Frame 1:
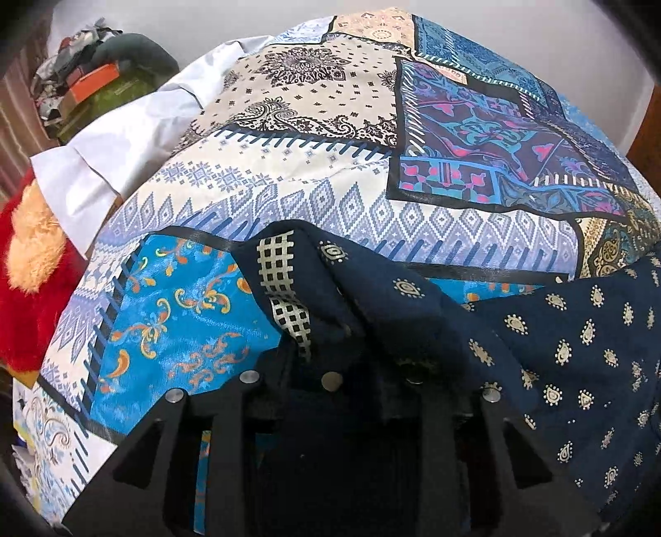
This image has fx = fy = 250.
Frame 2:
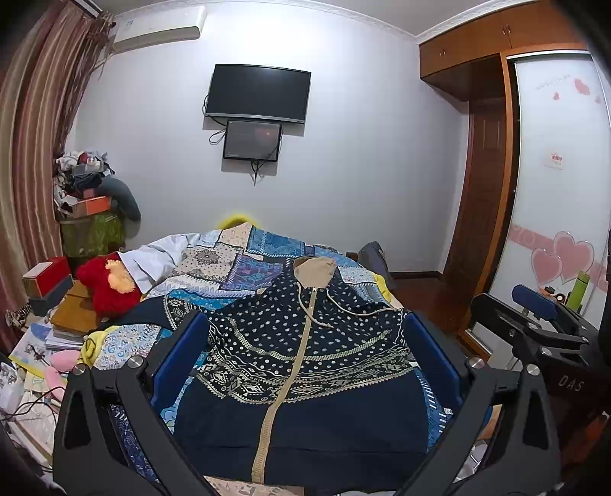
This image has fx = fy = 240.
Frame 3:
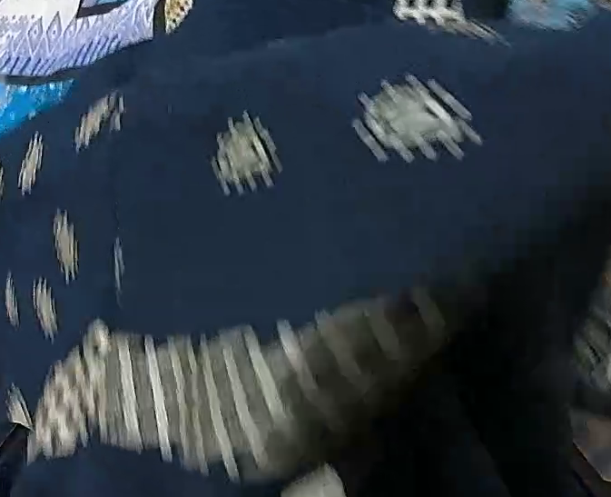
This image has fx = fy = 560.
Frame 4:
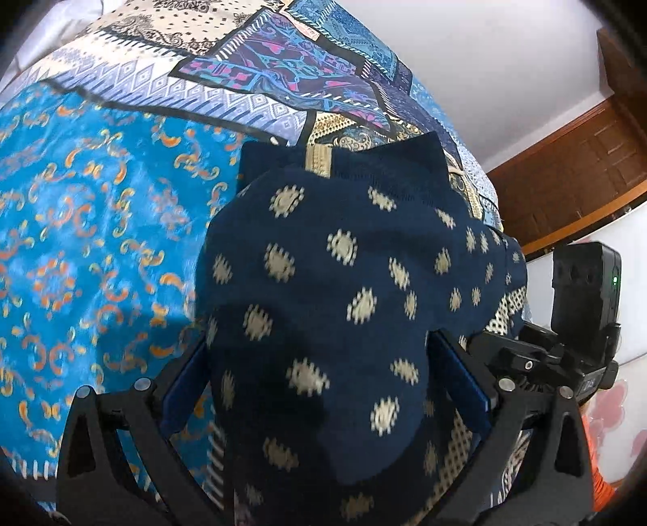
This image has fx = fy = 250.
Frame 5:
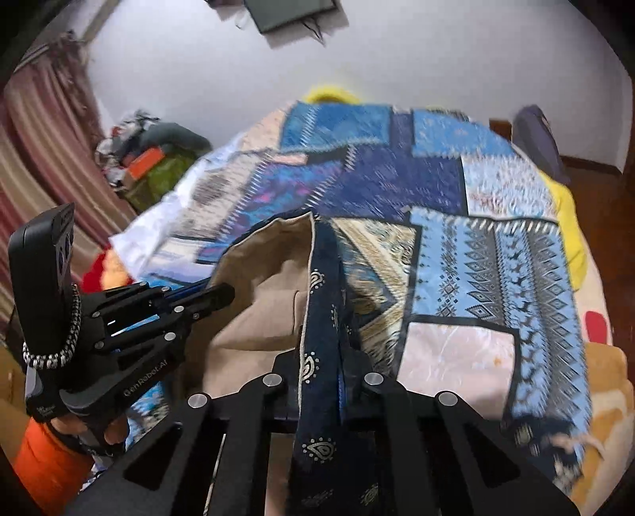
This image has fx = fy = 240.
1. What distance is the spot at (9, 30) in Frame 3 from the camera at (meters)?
0.368 m
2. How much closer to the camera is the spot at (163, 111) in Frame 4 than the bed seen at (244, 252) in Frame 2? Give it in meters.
0.854 m
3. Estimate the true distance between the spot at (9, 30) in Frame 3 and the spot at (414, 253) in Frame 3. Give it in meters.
0.425 m
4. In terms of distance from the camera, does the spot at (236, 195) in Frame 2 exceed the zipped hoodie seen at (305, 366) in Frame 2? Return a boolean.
true
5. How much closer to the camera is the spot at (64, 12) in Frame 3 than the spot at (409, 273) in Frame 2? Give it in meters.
2.015 m
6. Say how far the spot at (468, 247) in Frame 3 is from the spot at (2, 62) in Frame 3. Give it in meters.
0.392 m
